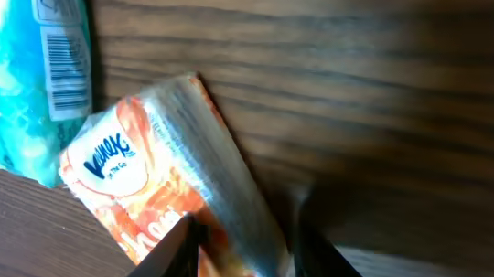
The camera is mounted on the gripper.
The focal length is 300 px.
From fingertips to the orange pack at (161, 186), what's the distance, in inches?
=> Distance is 1.3 inches.
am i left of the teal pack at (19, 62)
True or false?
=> False
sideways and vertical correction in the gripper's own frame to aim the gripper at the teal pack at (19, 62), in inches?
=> Go 2.8 inches left and 2.0 inches up.
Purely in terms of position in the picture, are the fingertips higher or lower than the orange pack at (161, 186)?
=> The fingertips are lower in the picture.
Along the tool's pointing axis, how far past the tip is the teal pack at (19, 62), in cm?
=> 1.7 centimetres more.
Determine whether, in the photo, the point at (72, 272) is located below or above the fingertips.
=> The point at (72, 272) appears below the fingertips in the photo.
